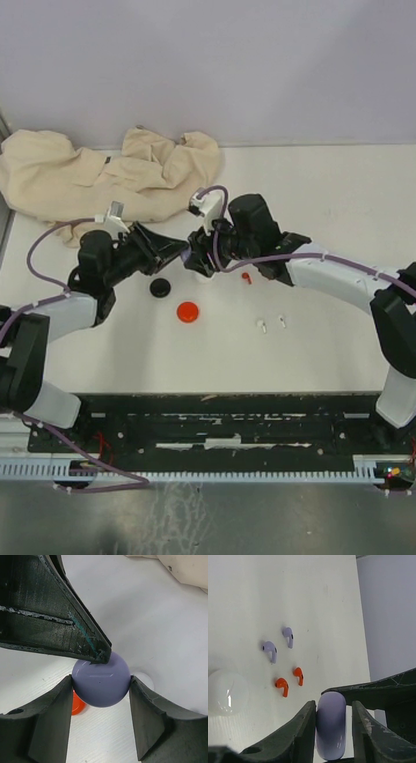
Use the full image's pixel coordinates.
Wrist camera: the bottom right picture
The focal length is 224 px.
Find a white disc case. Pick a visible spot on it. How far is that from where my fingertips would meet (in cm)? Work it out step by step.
Where the fingertips would meet: pixel (333, 704), depth ≈ 14.9 cm
White disc case: pixel (224, 691), depth ≈ 21.9 cm
Ahead = object depth - fingertip depth = 21.9 - 14.9 = 7.0 cm
Right of the fingertips ≈ -10.8 cm
Down from the fingertips ≈ -0.4 cm
Total distance = √(ahead² + right² + down²) = √(7.0² + (-10.8)² + (-0.4)²) = 12.9 cm
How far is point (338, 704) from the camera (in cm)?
15.0
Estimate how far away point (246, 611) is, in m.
0.28
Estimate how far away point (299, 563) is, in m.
0.41
